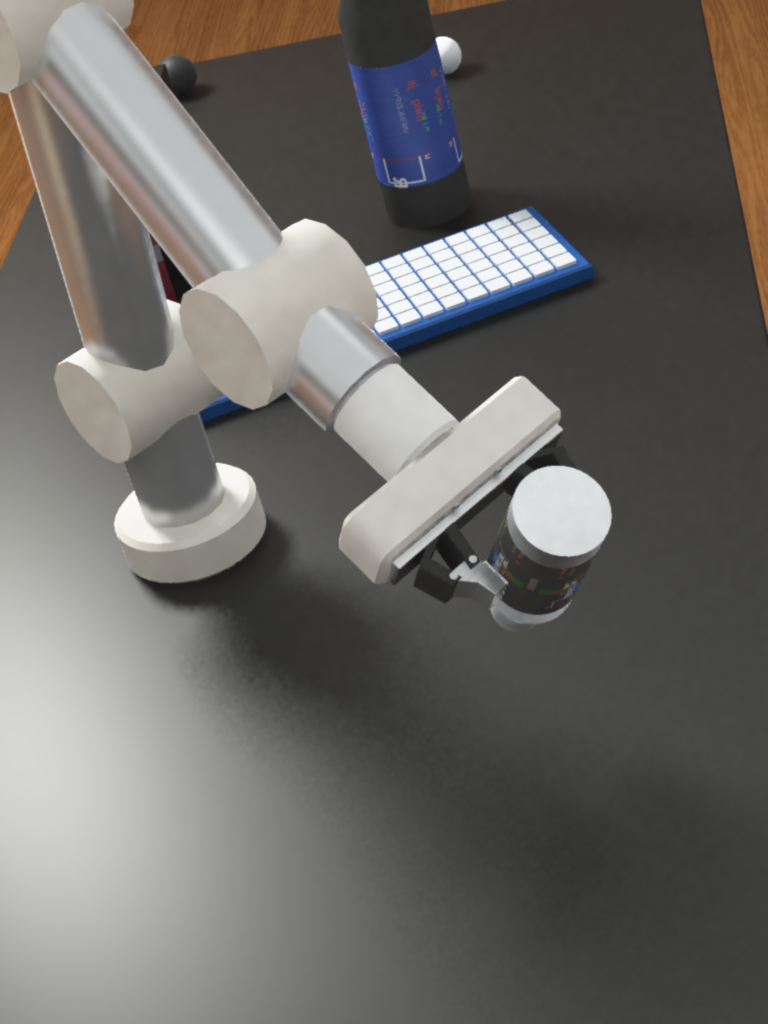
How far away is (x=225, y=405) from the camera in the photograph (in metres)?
1.55

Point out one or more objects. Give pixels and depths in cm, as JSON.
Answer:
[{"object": "ball", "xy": [180, 73], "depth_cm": 208.1}]

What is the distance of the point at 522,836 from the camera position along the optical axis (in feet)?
3.64

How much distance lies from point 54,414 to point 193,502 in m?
0.29

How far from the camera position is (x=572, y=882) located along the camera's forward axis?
1073mm

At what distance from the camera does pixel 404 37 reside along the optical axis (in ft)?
5.38

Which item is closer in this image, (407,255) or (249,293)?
(249,293)

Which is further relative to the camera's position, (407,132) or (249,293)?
(407,132)

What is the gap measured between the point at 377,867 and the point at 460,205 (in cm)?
77.7

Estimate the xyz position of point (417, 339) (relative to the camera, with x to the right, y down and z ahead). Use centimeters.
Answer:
(2.6, -13.5, 157.3)

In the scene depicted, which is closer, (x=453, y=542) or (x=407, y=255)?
(x=453, y=542)

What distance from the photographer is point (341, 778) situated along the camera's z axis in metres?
1.18

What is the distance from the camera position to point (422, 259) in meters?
1.65

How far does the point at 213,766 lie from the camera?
3.996 feet

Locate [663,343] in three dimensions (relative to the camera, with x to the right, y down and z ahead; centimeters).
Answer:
(20.7, -12.5, 149.3)

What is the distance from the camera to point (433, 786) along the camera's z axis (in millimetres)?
1159

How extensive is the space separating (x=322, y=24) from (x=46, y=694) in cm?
288.2

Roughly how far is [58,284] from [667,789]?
0.90 meters
